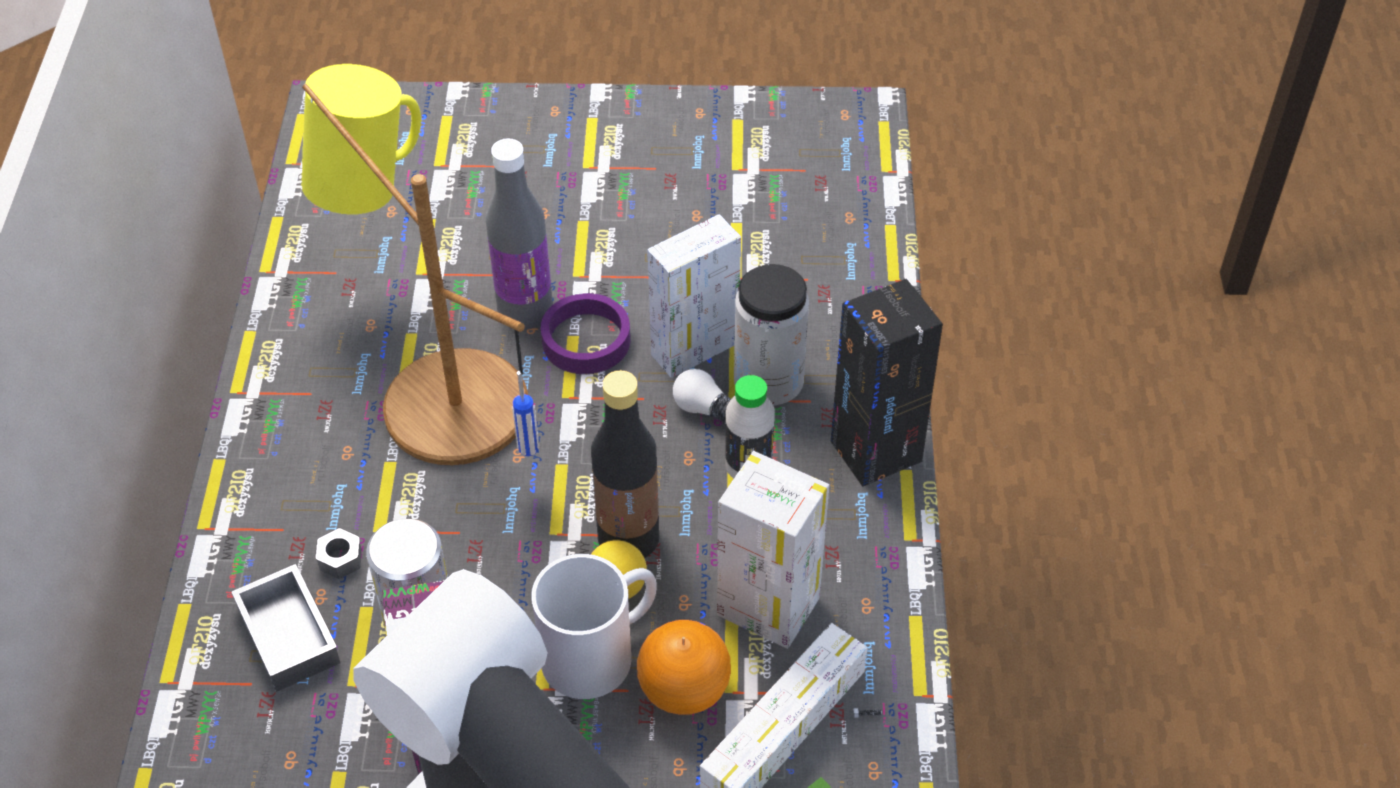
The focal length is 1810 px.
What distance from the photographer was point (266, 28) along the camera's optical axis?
370.5 centimetres

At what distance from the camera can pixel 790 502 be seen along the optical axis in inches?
61.42

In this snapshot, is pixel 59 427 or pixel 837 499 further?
pixel 837 499

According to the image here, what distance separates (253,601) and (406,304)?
398mm

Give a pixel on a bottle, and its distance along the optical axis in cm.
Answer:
(625, 469), 162.9 cm

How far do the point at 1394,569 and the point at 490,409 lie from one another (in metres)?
1.67

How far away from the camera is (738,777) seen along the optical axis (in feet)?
5.07

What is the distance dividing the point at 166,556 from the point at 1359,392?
6.681 feet

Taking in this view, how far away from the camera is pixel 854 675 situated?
1.64 metres

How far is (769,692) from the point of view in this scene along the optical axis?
1.60 meters

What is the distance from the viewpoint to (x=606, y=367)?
1890mm

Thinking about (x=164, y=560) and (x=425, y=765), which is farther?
(x=164, y=560)

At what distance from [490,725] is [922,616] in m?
0.59

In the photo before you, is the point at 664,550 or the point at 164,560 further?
the point at 164,560

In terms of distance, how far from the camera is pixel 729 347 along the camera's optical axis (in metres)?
1.91

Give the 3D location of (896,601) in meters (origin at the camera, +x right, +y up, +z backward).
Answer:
(0.185, -0.196, -1.710)

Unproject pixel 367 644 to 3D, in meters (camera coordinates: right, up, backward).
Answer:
(-0.308, -0.232, -1.681)

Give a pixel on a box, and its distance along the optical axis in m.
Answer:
(693, 294), 1.810 m

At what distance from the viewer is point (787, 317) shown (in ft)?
5.77
